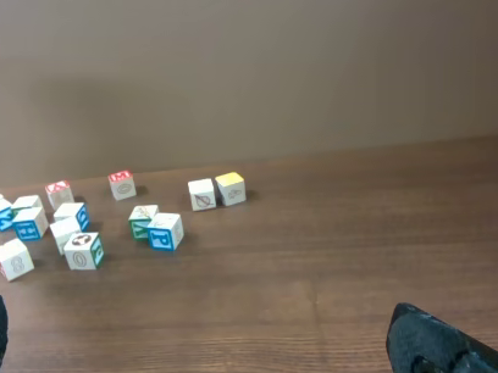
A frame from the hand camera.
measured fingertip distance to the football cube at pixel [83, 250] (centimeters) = 34.5
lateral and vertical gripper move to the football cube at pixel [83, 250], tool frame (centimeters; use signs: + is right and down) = -12.2, 17.2
